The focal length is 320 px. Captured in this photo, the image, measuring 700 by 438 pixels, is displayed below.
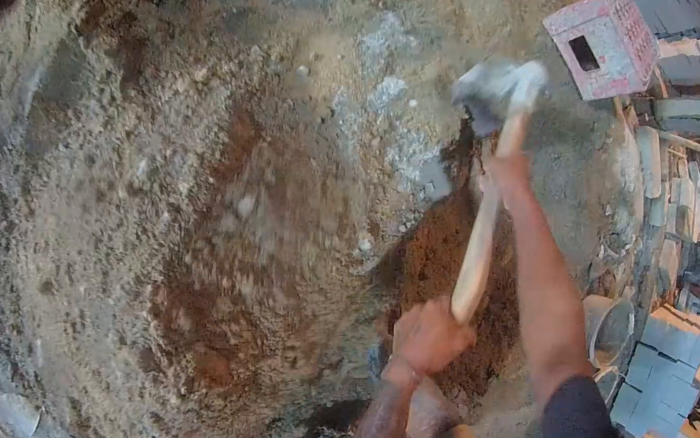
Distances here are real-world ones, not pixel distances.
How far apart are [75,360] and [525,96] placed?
0.939 m

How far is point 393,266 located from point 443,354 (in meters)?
0.354

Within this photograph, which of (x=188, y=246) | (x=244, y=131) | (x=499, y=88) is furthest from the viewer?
(x=499, y=88)

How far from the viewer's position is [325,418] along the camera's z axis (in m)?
0.777

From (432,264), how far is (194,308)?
2.181 ft

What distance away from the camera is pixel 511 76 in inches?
24.65

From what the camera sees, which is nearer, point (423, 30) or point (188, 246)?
point (188, 246)

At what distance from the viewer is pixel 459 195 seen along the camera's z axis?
2.842 ft

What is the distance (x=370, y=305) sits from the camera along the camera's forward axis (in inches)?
25.40

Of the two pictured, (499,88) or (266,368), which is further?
(499,88)

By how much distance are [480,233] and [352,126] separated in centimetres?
41.7

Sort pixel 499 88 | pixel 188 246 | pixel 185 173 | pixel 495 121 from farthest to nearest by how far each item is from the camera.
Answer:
pixel 495 121 > pixel 499 88 > pixel 185 173 > pixel 188 246

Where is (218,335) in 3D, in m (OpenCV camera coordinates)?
(-0.163, 0.148, 0.363)

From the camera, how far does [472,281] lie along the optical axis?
384 mm

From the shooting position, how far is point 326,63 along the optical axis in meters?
0.722

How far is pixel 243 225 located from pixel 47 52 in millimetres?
599

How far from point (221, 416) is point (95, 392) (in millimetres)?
214

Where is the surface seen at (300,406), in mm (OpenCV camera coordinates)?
(-88, 371, 554)

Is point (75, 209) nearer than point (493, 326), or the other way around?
point (75, 209)

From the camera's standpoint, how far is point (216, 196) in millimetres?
470

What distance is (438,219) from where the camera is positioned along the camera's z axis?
851 mm

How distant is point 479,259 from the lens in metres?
0.398

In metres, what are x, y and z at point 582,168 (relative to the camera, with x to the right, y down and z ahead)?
(0.855, -0.195, 0.933)
